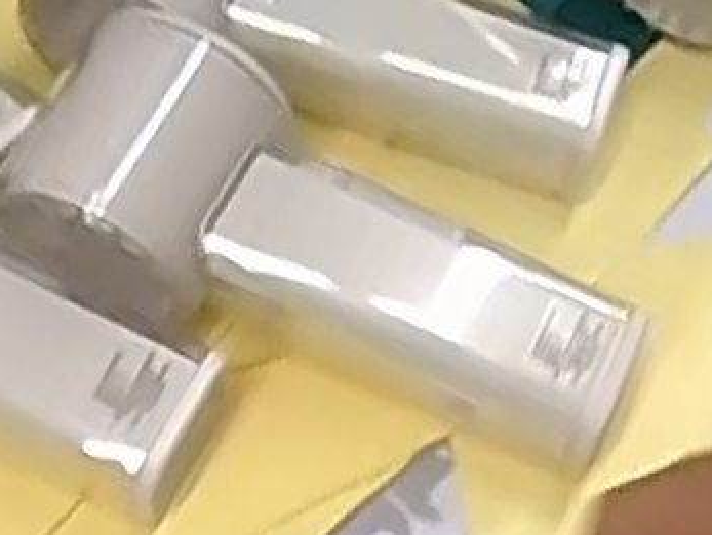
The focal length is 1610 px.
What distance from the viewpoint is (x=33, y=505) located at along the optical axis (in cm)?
37.8

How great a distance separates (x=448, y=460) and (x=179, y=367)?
67 mm

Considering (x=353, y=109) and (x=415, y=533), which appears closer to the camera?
(x=415, y=533)

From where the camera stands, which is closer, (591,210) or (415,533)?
(415,533)

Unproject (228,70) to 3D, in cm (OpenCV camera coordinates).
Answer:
(-3.0, -4.6, 37.6)

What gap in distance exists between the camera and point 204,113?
0.372m

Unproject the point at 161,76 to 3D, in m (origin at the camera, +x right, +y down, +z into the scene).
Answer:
(-0.045, -0.044, 0.369)

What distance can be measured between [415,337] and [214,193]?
0.057m

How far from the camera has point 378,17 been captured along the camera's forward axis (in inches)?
16.27

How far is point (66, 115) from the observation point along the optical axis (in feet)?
1.206

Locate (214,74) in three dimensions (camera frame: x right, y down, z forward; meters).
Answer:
(-0.033, -0.045, 0.374)

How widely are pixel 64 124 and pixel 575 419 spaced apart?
13.4 centimetres

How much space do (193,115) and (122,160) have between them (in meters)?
0.021

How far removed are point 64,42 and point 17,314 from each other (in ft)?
0.290

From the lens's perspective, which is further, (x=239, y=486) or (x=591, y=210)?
(x=591, y=210)

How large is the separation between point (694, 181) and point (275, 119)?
0.116m

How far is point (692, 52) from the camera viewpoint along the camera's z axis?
0.440 metres

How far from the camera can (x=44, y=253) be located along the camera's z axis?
1.232 feet

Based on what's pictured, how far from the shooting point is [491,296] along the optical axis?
36.8cm

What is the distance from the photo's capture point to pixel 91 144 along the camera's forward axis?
0.363 metres

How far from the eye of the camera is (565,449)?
1.198 feet
